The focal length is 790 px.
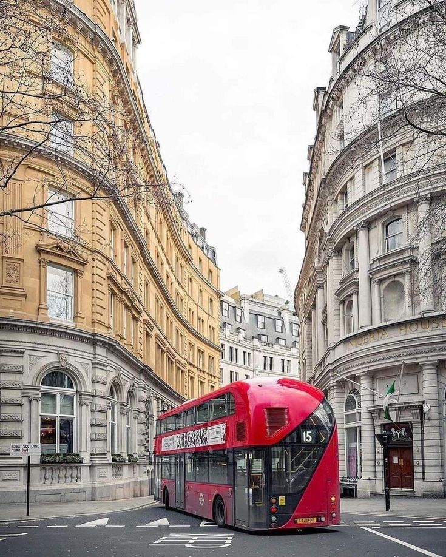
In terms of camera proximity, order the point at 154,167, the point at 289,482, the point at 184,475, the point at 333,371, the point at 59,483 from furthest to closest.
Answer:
1. the point at 154,167
2. the point at 333,371
3. the point at 59,483
4. the point at 184,475
5. the point at 289,482

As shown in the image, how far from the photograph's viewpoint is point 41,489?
29156 millimetres

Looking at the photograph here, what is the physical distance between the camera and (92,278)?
32.8m

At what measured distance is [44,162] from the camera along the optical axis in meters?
31.2

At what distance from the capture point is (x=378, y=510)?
86.5 feet

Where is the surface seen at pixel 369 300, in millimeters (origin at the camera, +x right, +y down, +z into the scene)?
(6820, 1005, 36719)

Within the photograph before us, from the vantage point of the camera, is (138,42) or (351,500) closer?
(351,500)

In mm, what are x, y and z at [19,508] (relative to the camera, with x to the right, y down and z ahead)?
(-7072, 7990, 27391)

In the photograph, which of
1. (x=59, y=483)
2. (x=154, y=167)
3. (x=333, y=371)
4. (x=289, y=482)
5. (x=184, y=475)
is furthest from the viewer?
(x=154, y=167)

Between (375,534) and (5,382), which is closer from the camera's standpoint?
(375,534)

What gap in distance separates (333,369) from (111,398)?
12.1 metres

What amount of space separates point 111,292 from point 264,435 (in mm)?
19739

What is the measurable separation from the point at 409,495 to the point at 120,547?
20.3 meters

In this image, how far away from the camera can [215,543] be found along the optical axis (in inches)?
657

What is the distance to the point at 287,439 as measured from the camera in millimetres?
17984

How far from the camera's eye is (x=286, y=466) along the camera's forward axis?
17.9m

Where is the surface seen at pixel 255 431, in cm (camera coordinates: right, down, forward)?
(75, 351, 1805)

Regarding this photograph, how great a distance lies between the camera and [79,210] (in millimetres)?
32312

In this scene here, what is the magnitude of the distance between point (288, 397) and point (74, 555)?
6.08 m

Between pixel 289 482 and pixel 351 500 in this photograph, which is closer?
pixel 289 482

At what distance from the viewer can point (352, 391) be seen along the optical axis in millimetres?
38750

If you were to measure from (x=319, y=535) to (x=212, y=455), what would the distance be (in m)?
4.33

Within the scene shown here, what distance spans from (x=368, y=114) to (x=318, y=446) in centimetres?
2486
